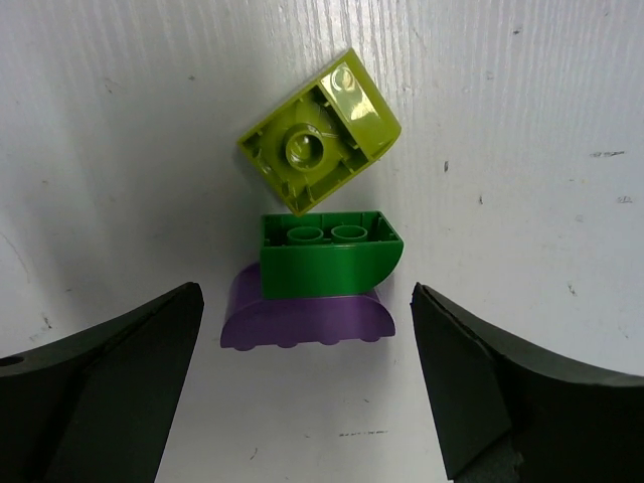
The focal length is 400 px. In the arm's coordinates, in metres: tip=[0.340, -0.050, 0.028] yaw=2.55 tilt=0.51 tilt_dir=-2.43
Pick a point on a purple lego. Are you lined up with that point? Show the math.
Purple lego: pixel (285, 322)
Spot straight below the gripper: (305, 291)
Gap right in the image ≈ -0.008 m
Gap up in the image ≈ -0.004 m
Image right, in the arm's axes = (cos(yaw), sin(yaw)) = (cos(2.55), sin(2.55)) = (-0.830, 0.558)
Image up, in the arm's axes = (-sin(yaw), cos(yaw)) = (-0.558, -0.830)
Move = gap right × image right + gap up × image up = -0.008 × (-0.830, 0.558) + (-0.004) × (-0.558, -0.830) = (0.009, -0.001) m
New position = tip + move = (0.340, -0.050) + (0.009, -0.001) = (0.349, -0.051) m
Length of the move = √(0.009² + (-0.001)²) = 0.009 m
Lined up (within 0.02 m)? 0.009 < 0.02, so yes
